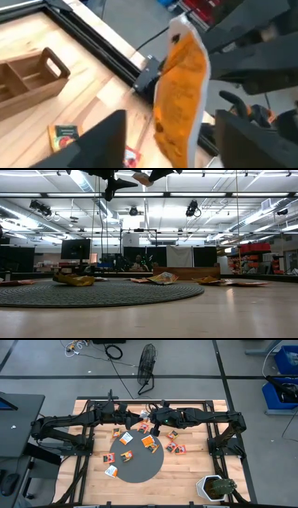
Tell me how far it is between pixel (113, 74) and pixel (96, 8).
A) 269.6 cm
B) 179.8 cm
B) 179.8 cm

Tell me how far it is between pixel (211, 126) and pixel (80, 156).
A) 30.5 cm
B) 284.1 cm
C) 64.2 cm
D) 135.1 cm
C) 64.2 cm

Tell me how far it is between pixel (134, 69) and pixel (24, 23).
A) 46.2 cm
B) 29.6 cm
B) 29.6 cm

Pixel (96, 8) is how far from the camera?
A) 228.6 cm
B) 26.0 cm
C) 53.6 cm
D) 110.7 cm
A) 228.6 cm

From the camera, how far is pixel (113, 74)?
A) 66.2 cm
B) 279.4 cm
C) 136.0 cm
A) 66.2 cm

